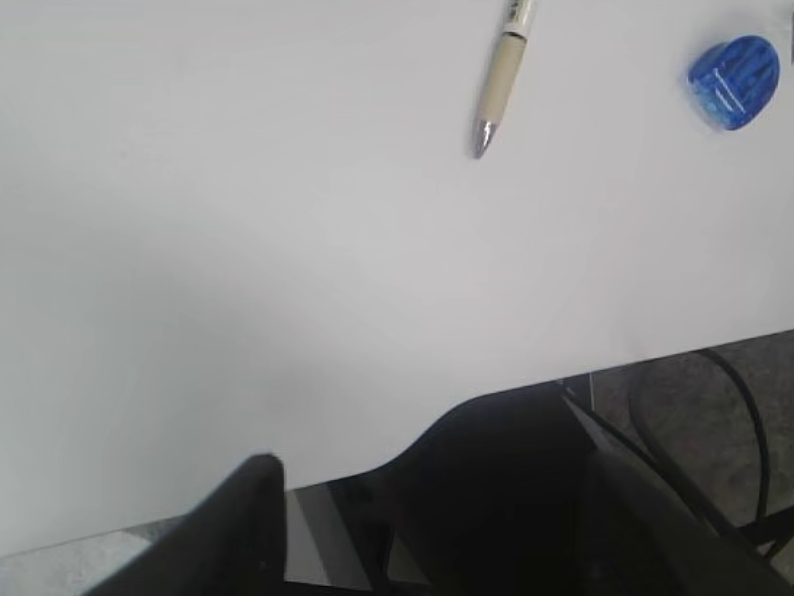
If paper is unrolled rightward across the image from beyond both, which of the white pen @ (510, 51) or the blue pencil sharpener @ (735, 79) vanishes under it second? The blue pencil sharpener.
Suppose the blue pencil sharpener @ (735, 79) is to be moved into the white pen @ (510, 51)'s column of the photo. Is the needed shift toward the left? Yes.
